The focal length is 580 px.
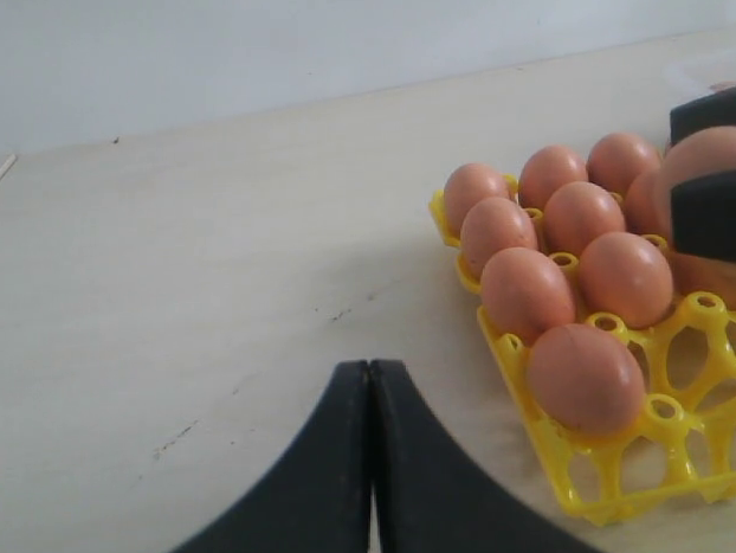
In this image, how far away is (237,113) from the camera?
2.145ft

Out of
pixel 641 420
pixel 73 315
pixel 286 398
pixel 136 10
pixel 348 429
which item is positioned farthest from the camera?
pixel 136 10

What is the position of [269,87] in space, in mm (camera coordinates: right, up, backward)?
(-110, 211, -640)

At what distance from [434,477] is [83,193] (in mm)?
567

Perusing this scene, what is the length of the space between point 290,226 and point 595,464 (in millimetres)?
291

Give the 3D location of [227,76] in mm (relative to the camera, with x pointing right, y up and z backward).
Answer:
(-152, 217, -625)

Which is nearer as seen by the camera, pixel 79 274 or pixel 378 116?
pixel 79 274

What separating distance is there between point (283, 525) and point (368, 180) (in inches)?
17.69

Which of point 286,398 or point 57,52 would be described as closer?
point 286,398

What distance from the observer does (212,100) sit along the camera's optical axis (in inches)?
25.18

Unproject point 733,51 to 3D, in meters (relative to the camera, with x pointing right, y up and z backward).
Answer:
(0.336, 0.207, -0.534)

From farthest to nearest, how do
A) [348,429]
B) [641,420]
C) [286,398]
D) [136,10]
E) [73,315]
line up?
[136,10] → [73,315] → [286,398] → [641,420] → [348,429]

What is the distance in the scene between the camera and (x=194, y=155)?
590 millimetres

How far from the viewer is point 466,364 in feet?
1.069

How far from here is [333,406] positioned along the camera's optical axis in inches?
3.84

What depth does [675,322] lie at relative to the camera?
264 mm

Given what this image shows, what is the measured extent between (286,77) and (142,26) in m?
0.152

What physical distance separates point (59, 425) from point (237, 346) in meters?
0.106

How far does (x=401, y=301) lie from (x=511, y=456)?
12.3cm

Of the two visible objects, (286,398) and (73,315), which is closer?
(286,398)

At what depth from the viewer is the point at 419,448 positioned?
0.279 feet

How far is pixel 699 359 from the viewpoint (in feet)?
0.924

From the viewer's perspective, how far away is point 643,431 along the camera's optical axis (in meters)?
0.236
